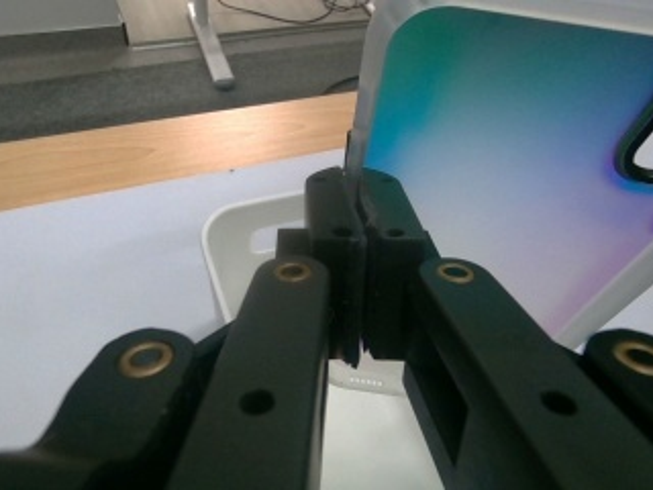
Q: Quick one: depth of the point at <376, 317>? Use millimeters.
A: 89 mm.
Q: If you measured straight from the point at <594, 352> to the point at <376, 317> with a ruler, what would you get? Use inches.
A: 1.5 in.
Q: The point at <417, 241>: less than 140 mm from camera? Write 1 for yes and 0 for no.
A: 1
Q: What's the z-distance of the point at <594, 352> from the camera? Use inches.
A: 2.5 in.
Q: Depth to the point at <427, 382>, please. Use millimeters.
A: 79 mm.
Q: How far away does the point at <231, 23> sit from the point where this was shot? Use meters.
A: 1.755 m.
